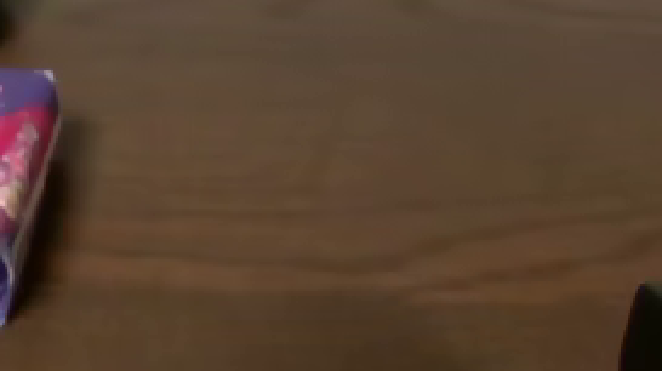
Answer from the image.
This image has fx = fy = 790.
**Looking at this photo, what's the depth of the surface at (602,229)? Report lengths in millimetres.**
The camera is 366mm from the surface at (602,229).

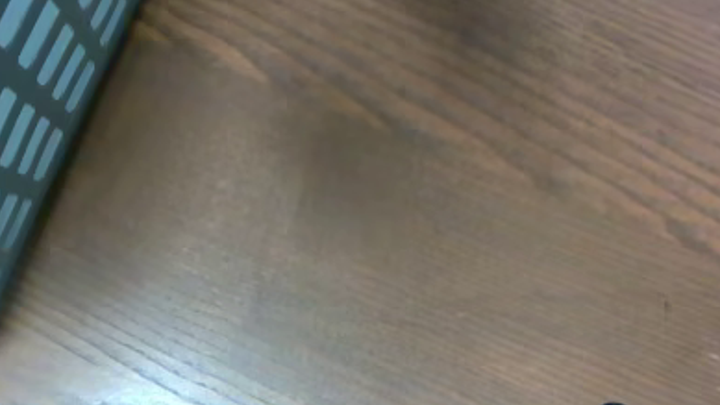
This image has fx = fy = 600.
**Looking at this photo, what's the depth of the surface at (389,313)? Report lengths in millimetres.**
The camera is 334mm from the surface at (389,313).

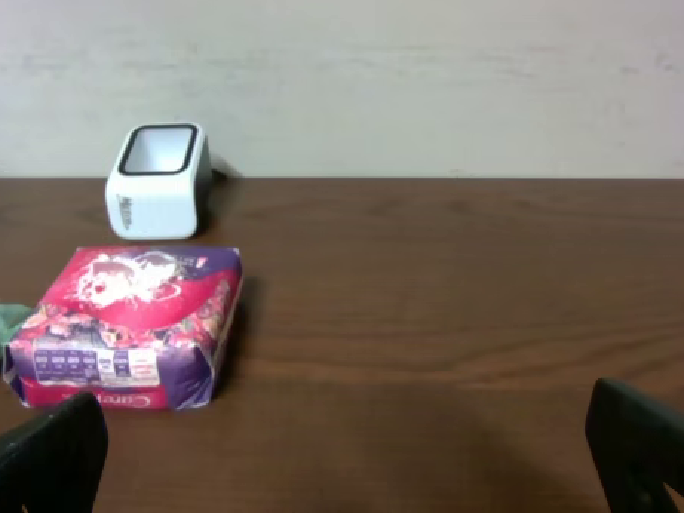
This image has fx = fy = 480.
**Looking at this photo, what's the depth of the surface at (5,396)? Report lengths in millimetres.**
The camera is 313mm from the surface at (5,396).

